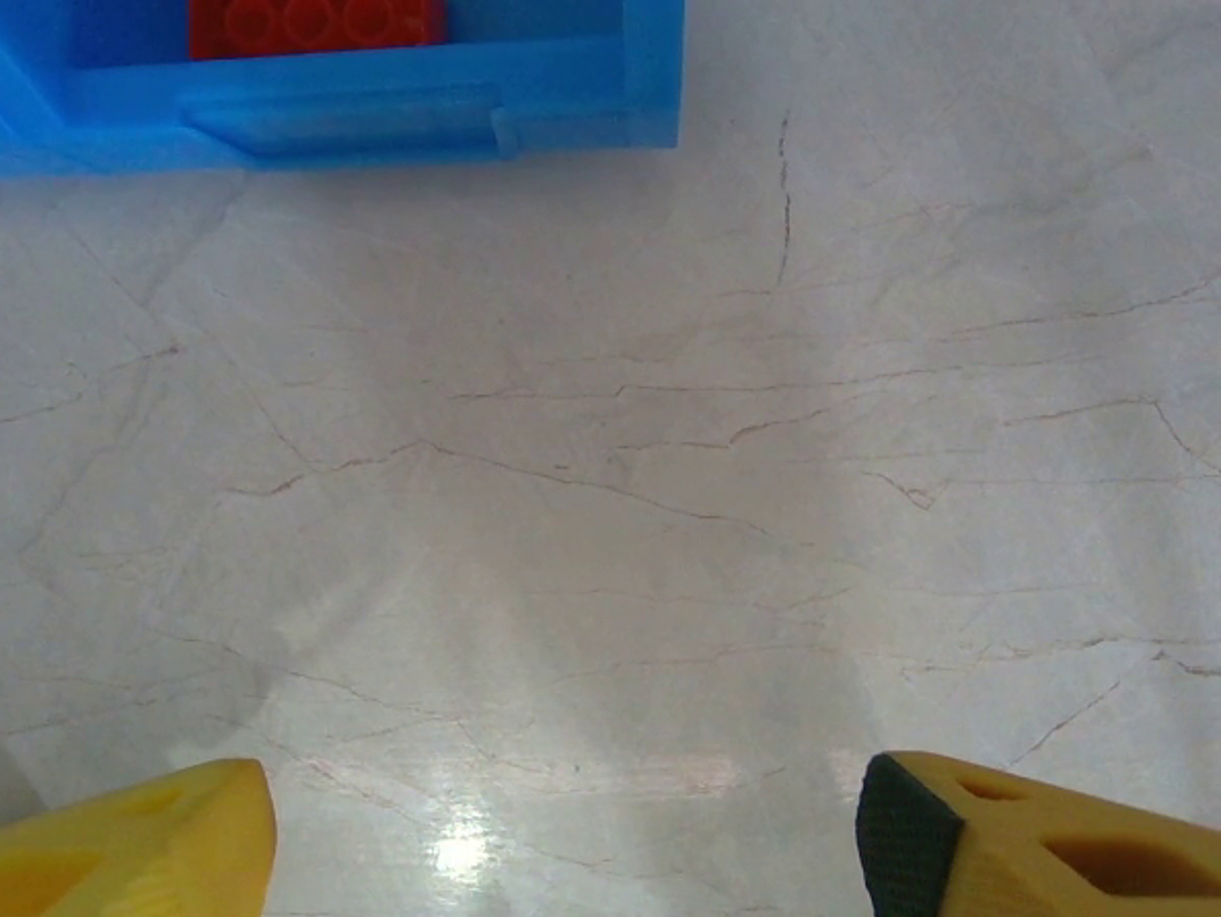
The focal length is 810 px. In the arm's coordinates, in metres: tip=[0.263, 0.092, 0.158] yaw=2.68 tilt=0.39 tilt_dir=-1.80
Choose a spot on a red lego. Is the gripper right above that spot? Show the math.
Red lego: at (218, 35)
Where the gripper would land: (612, 575)
Offset right in the image ≈ -0.100 m
Offset up in the image ≈ 0.148 m
Image right, in the arm's axes = (cos(yaw), sin(yaw)) = (cos(2.68), sin(2.68)) = (-0.895, 0.445)
Image up, in the arm's axes = (-sin(yaw), cos(yaw)) = (-0.445, -0.895)
Move = offset right · image right + offset up · image up = -0.100 · (-0.895, 0.445) + 0.148 · (-0.445, -0.895) = (0.024, -0.177) m
Target = tip + move = (0.263, 0.092) + (0.024, -0.177) = (0.287, -0.085) m
Distance to move = √(0.024² + (-0.177)²) = 0.179 m
Lined up (within 0.02 m)? 0.179 ≥ 0.02, so no
